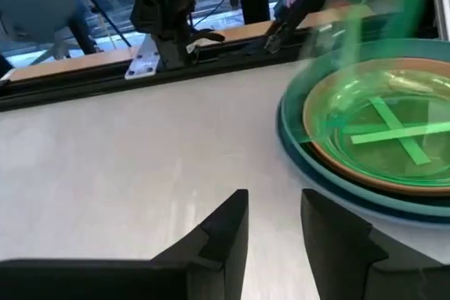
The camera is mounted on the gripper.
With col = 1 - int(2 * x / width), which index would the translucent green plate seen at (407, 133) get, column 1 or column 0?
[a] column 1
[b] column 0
[b]
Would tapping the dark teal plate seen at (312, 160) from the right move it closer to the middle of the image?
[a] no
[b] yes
[b]
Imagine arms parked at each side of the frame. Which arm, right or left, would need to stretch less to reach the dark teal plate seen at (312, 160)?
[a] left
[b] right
[b]
